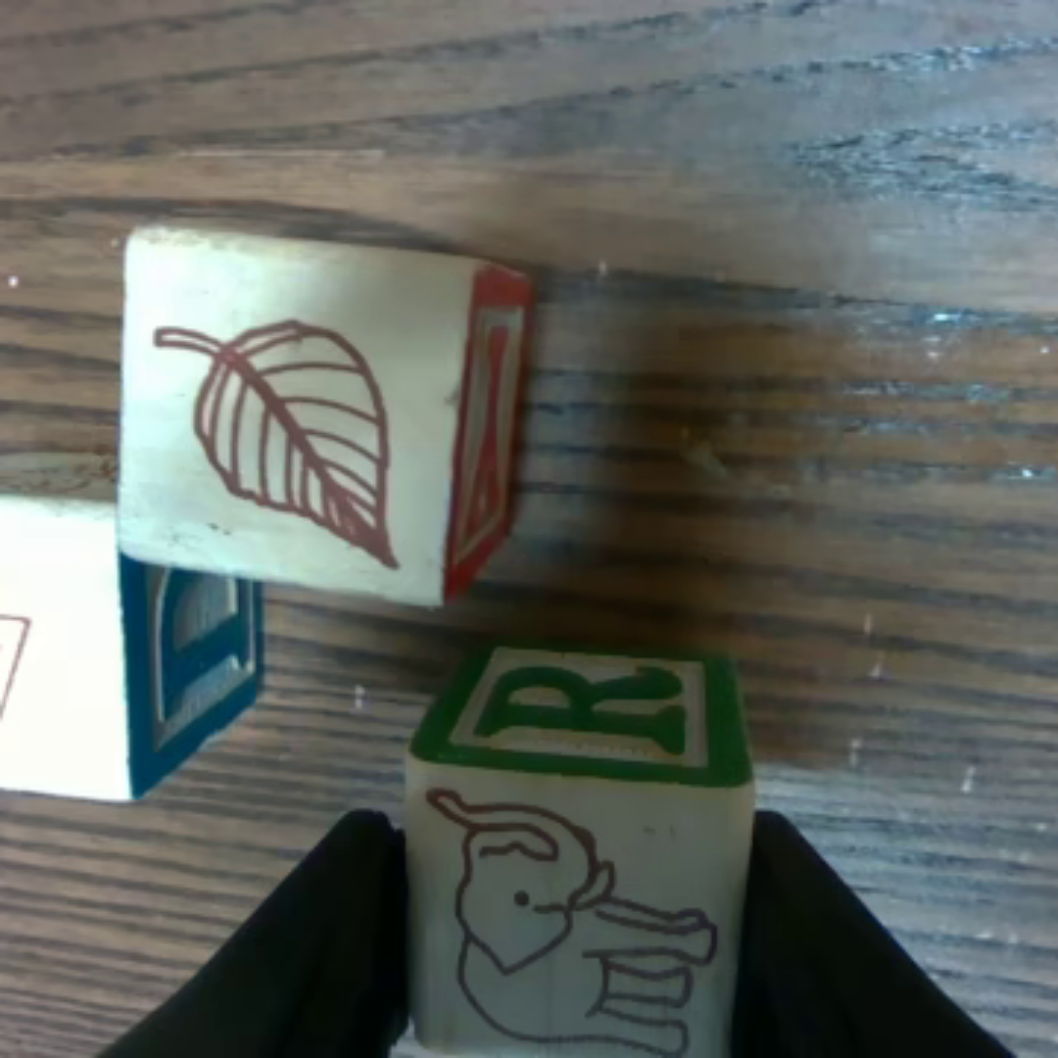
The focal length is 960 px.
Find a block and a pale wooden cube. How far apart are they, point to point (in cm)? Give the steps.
Block: pixel (51, 659), depth ≈ 8.9 cm
Pale wooden cube: pixel (324, 357), depth ≈ 7.9 cm
Gap across the image ≈ 3.8 cm
Depth gap = 8.9 - 7.9 = 1.0 cm
Distance = √(gap across the image² + depth gap²) = √(3.8² + 1.0²) = 3.9 cm
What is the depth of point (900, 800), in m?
0.109
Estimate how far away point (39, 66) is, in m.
0.109
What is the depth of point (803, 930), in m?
0.070
